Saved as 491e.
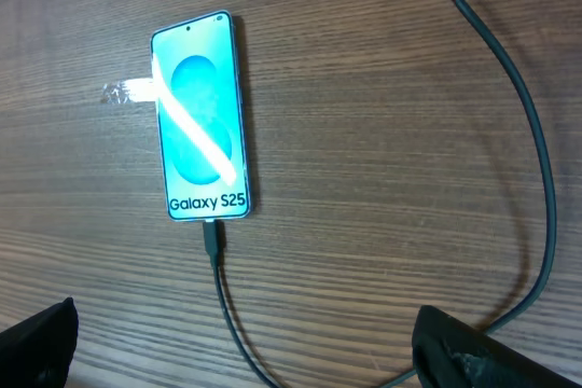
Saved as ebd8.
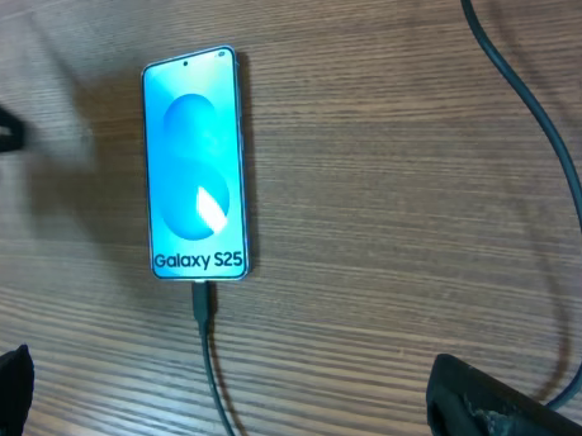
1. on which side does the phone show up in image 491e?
Left.
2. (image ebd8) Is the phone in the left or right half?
Left.
